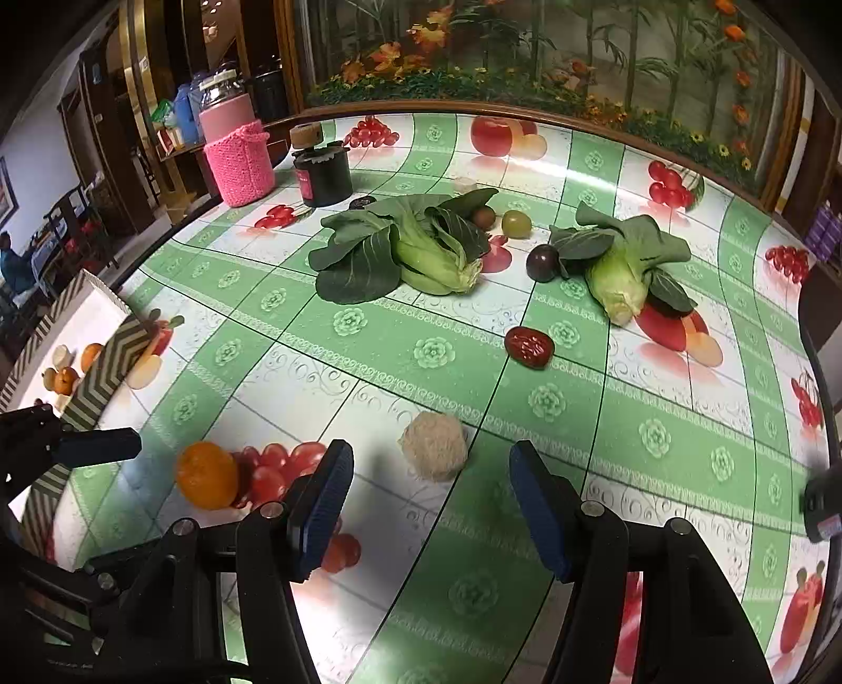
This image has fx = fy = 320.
If a bug swapped left and right in a detector, which object would it wrongly call the right one, the orange at pixel (206,469) or the beige chunk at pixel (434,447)? the orange
Once the photo is flipped left to right, which side of the frame holds the orange at pixel (206,469), right or left? right
